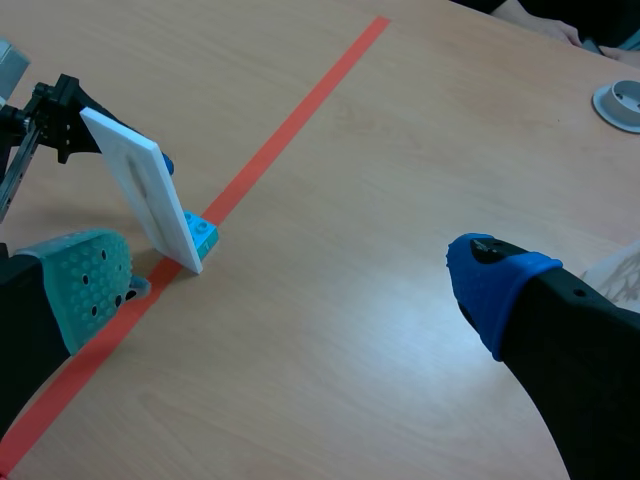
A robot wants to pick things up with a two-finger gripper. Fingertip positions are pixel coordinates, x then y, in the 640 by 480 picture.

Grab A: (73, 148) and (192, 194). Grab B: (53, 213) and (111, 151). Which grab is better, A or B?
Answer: A

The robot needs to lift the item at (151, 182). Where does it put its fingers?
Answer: [[129, 207], [149, 129]]

